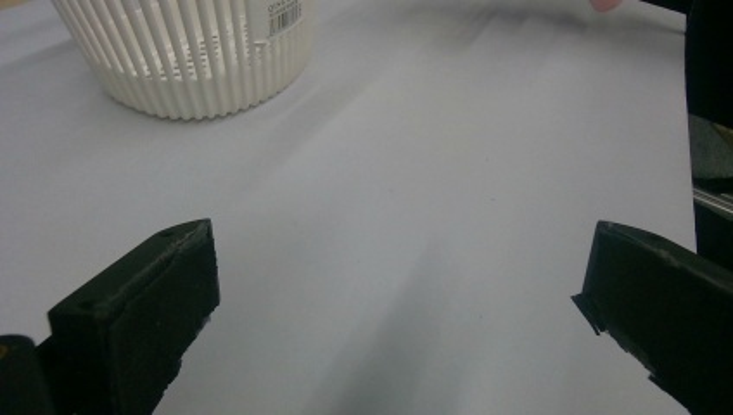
In this image, is the white slatted basket at x=185, y=52 over 8.6cm away from the camera? Write 1 for yes and 0 for no.
1
Is the point at x=299, y=211 at a shallower depth than the point at x=528, y=135? Write 1 for yes and 0 for no.
1
What's the range from the camera to the point at x=446, y=211? Measure in centimetres.
21.6
What distance is there between the white slatted basket at x=185, y=52 and the point at x=550, y=305? Measure in centimetres.
23.1
Work out how much farther the point at x=550, y=305 lies from the camera than the point at x=372, y=362 does. Measure in centimetres.
2.7
How far would I have to move to get from the point at x=299, y=211 to the point at x=372, y=362 in a straight line? Measure in centimetres.
8.7
Say the depth of the point at x=458, y=241. Measure in centimetres.
20.4
If I drew a straight line from the point at x=132, y=94 to the point at x=446, y=211, how long would it be? Measure in centimetres.
19.7
